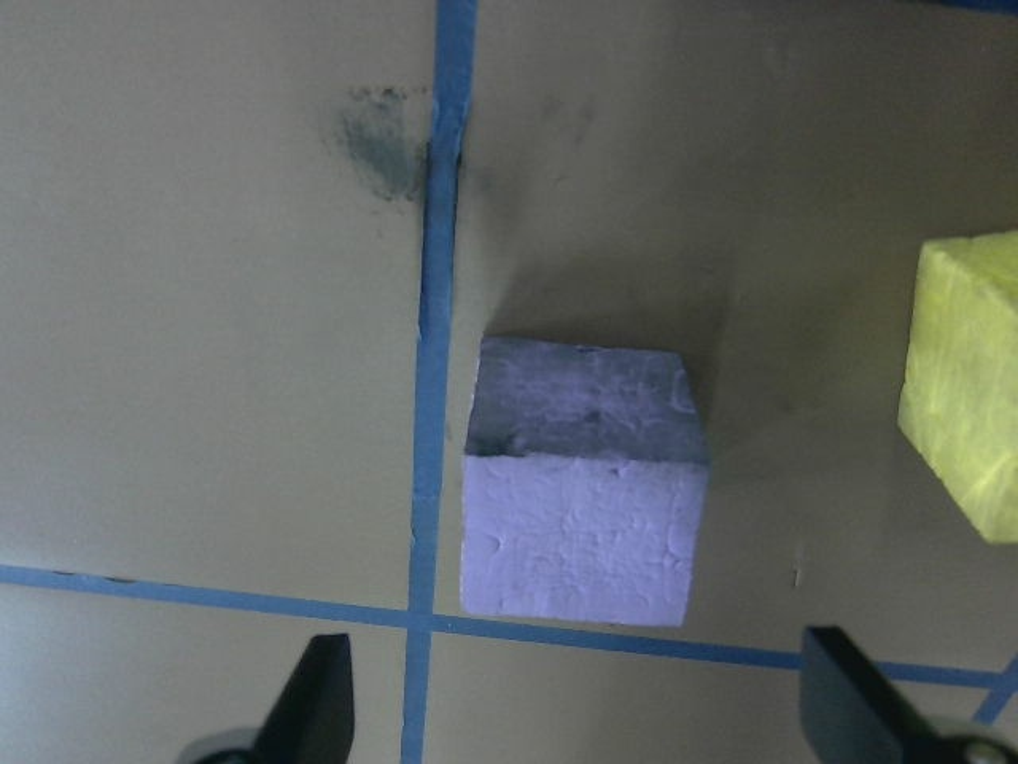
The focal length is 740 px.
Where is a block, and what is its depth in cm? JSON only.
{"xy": [584, 462], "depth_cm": 17.6}
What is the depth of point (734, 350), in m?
0.23
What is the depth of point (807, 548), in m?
0.26
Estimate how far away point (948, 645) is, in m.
0.28
